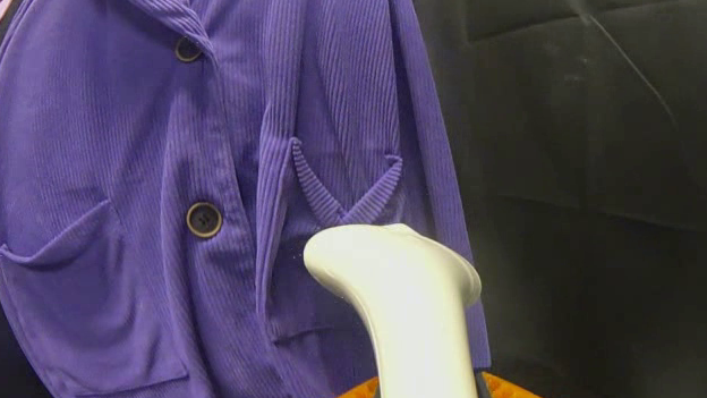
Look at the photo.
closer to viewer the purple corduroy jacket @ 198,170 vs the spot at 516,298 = the purple corduroy jacket @ 198,170
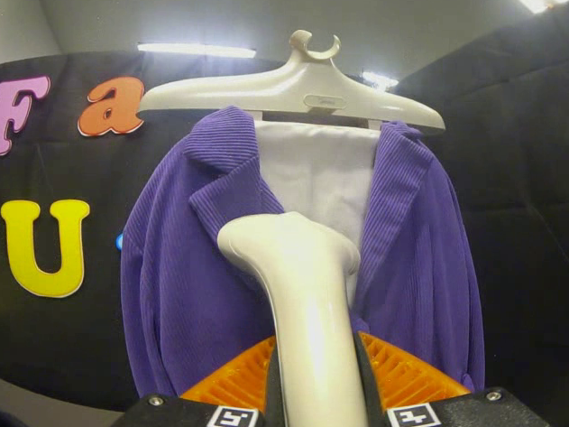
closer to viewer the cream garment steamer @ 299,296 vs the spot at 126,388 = the cream garment steamer @ 299,296
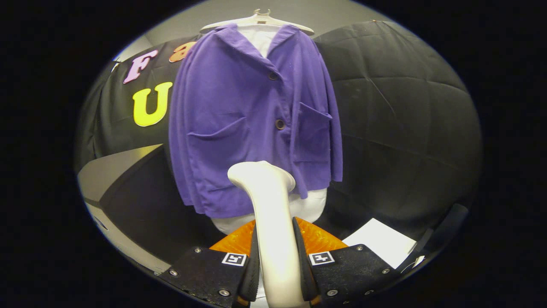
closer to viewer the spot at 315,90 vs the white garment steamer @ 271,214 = the white garment steamer @ 271,214
